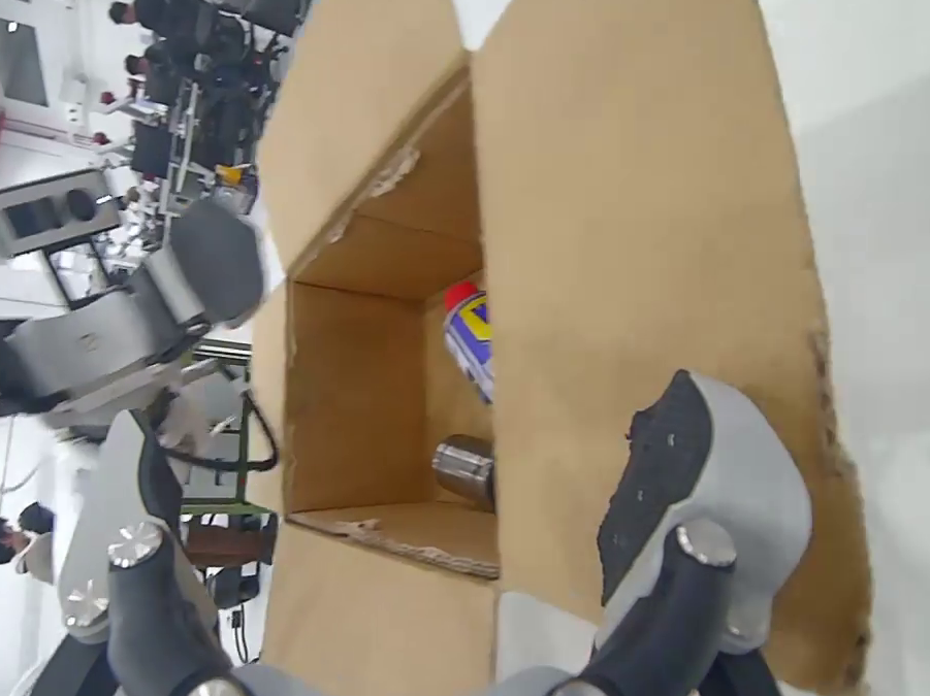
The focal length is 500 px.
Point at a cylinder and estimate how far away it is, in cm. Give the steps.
Pixel: (461, 462)
Endpoints: (462, 435), (462, 496)
Size in the image = 496 - 435 = 61 px
True size ~ 5.0 cm
Depth = focal length * true size / size in the image = 500 * 5.0 / 61 = 41.0 cm
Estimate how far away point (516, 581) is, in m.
0.192
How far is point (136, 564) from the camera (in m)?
0.080
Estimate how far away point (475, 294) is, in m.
0.403
